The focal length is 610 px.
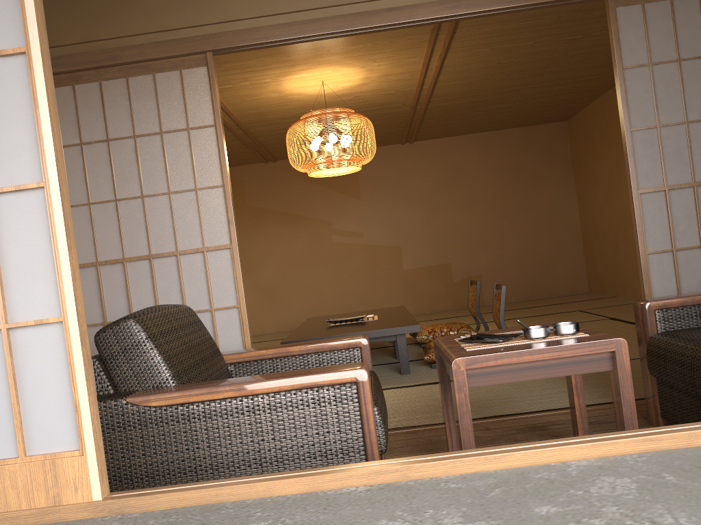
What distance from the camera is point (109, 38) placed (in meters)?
2.97

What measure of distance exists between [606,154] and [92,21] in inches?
249

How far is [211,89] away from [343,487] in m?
2.25

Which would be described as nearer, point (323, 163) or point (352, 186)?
point (323, 163)

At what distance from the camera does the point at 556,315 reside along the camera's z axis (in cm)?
666

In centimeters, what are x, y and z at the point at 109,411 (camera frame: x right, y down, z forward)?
(-70, 40, 178)

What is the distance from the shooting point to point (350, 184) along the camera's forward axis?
883 cm

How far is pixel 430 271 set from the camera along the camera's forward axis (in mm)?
8815

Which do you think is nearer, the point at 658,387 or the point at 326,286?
the point at 658,387

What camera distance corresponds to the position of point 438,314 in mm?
8557

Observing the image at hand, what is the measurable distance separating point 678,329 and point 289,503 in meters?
1.88

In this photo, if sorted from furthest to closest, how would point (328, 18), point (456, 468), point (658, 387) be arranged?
point (328, 18) > point (658, 387) > point (456, 468)

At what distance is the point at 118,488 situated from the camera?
1.78m

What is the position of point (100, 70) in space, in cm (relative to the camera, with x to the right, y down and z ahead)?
(-122, -100, 295)

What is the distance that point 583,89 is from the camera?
6967 millimetres

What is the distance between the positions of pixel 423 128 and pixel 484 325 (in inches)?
135

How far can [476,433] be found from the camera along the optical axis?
275 cm

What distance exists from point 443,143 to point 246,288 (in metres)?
3.56

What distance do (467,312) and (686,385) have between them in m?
6.11

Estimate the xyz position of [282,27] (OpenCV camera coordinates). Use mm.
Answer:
(-323, -1174, 2882)

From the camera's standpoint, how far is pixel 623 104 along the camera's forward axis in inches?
113

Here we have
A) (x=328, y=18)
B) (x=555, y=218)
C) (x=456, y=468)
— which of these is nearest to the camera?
(x=456, y=468)

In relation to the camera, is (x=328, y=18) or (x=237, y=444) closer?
(x=237, y=444)
